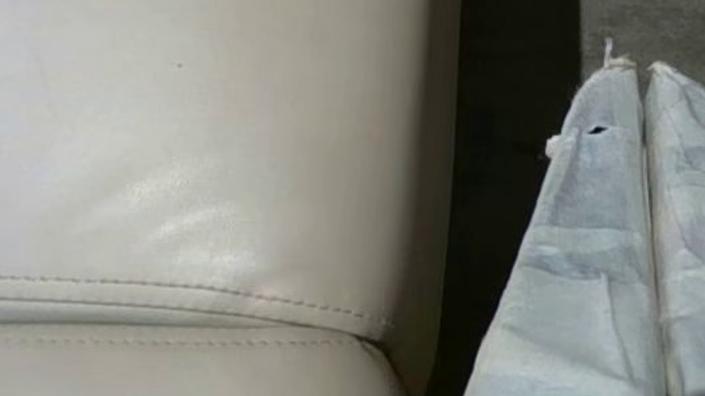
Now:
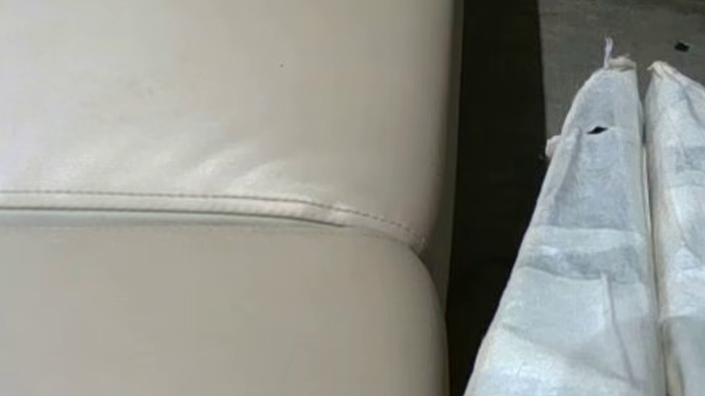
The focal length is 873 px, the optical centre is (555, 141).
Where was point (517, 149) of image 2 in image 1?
[544, 5]
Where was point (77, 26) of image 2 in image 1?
out of view
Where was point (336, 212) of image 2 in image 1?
[255, 308]
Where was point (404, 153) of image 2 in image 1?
[354, 201]
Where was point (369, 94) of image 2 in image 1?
[306, 107]
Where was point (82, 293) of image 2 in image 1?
out of view
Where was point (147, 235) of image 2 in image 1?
out of view
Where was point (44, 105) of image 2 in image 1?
out of view
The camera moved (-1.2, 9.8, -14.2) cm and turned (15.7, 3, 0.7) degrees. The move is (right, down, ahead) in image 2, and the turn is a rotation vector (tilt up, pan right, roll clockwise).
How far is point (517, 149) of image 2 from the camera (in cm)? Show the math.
In image 1: (544, 5)
Lens distortion: small
With the camera's turn undone = (544, 5) rotated by (-15.7, -3, -0.7) degrees = (498, 246)
Parallax in y = 246 - 149 = 97 px
Pixels from centre = 246 - 141 = 105 px
Depth = (focal length × move down - pixels from centre × move ahead) / parallax = (873 × 9.8 - 105 × (-14.2)) / 97 = (8555.4 - (-1491)) / 97 = 10046.4 / 97 = 103.6 cm
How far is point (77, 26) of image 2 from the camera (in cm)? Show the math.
In image 1: out of view, so can't triangulate
Estimated depth ≈ 45.0 cm
